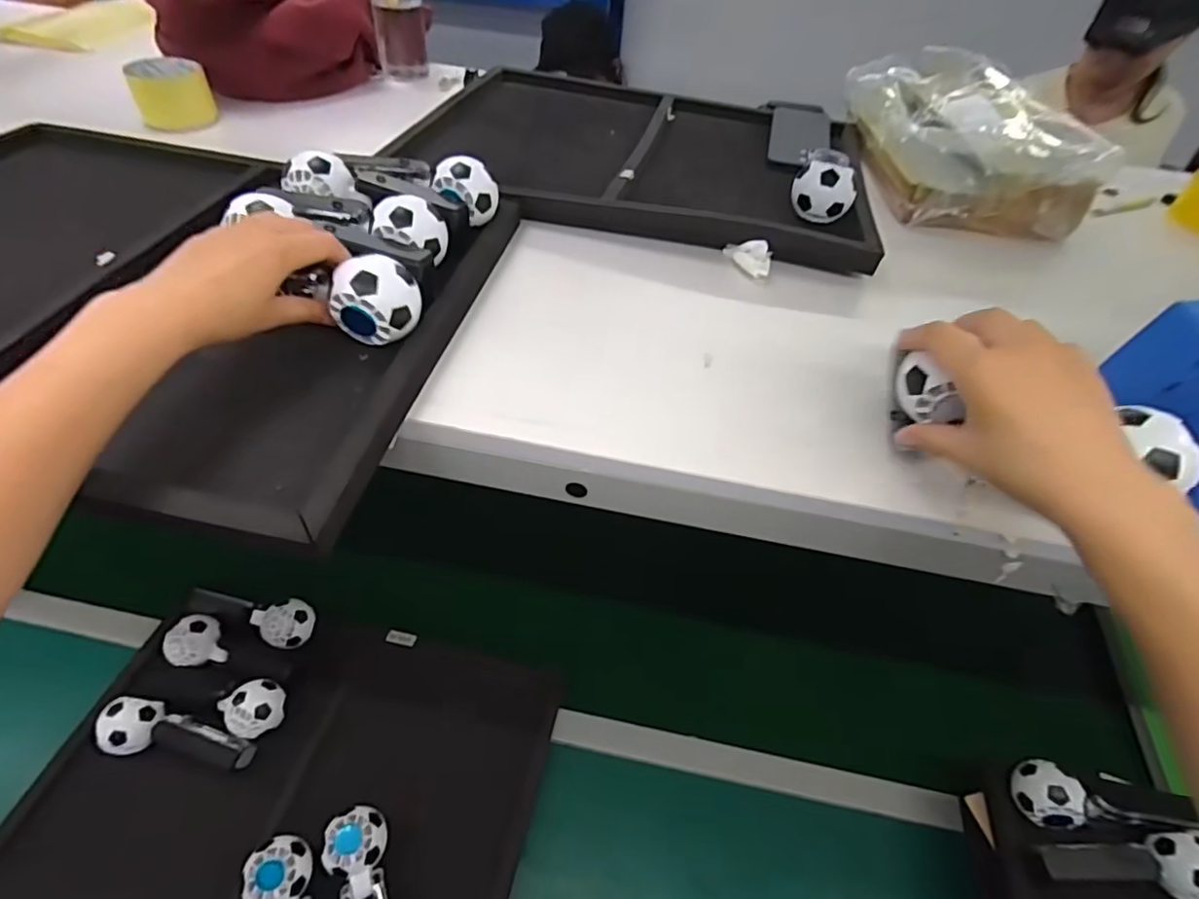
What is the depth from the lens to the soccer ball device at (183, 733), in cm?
68.6
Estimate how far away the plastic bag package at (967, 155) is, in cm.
76.3
